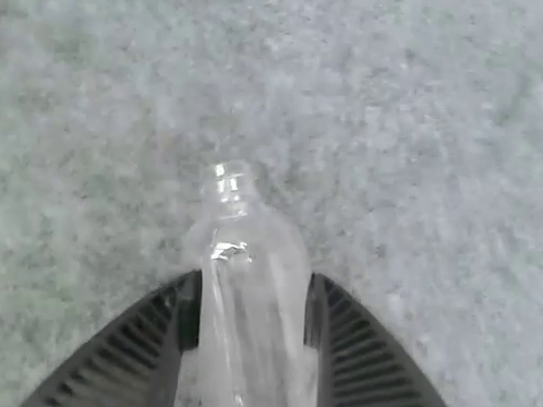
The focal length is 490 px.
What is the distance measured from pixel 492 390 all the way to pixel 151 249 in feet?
0.508

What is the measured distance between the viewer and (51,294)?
15.6 centimetres

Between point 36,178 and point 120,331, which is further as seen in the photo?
point 36,178

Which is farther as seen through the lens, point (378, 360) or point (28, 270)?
point (28, 270)

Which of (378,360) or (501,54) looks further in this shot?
(501,54)

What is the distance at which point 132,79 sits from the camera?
196mm

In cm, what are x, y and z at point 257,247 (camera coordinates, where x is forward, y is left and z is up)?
(17.4, 0.5, -1.5)

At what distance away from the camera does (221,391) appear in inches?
6.10

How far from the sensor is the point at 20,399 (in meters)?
0.144

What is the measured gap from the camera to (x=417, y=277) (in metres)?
0.218

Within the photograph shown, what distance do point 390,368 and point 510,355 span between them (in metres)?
0.155

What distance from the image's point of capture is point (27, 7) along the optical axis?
0.189 metres

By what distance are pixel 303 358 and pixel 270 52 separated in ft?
0.454

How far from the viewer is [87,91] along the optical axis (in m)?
0.186

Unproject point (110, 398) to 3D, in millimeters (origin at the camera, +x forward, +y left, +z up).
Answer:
(85, 28, -34)

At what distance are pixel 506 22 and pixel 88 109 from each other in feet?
0.880

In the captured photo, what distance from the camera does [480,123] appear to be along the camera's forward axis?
0.894 ft

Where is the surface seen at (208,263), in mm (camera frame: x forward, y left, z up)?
(168, 22, -21)

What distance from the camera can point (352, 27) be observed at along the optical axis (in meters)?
0.259

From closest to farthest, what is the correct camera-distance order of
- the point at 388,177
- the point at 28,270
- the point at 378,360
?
the point at 378,360 < the point at 28,270 < the point at 388,177

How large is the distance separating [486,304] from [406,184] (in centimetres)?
6.5

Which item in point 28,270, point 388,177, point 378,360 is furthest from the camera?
point 388,177

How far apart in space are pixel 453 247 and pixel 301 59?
0.373 ft
